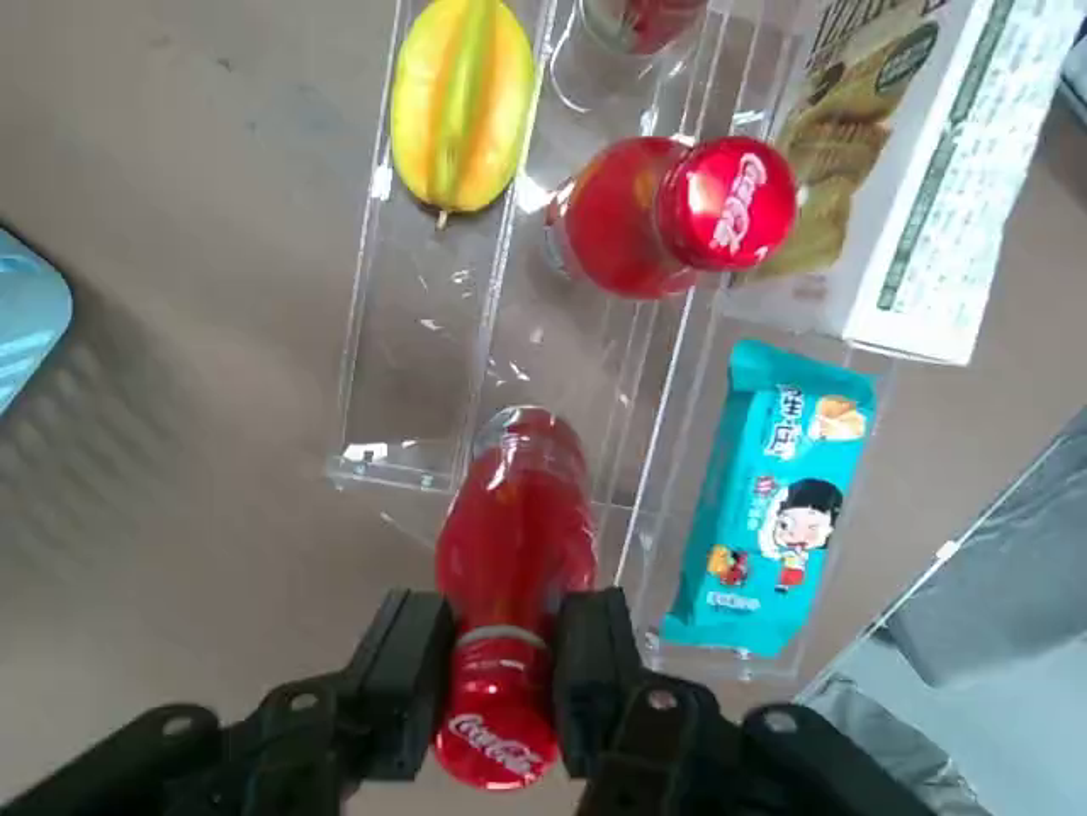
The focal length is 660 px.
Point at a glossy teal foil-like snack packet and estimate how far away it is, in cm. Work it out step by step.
Location: (758, 515)
Endpoints: (734, 651), (809, 359)
Span in the image = √((809 − 734)² + (651 − 359)²) = 301 px
Physical span ≈ 11.8 cm
Depth = focal length × physical span / span in the image = 660 × 11.8 / 301 = 25.9 cm
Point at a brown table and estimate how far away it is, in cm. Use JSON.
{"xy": [153, 257], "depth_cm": 36.9}
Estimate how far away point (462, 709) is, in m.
0.117
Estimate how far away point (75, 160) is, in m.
0.354
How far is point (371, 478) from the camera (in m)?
0.412
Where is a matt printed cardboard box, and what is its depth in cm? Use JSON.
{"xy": [926, 169], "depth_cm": 15.2}
